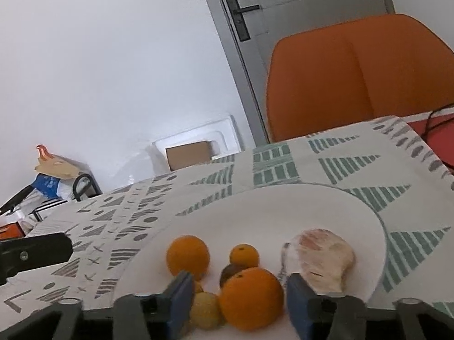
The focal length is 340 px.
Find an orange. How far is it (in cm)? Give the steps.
Pixel: (252, 299)
Edge pixels: (239, 272), (264, 327)
Apparent span = √((264 − 239)² + (327 − 272)²) = 60 px
True span ≈ 4.0 cm
Distance = focal length × true span ÷ apparent span = 340 × 4.0 ÷ 60 = 22.7 cm
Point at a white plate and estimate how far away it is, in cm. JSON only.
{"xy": [263, 218], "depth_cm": 30.9}
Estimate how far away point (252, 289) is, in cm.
21.1
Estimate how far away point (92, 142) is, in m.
1.871
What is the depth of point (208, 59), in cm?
161.4
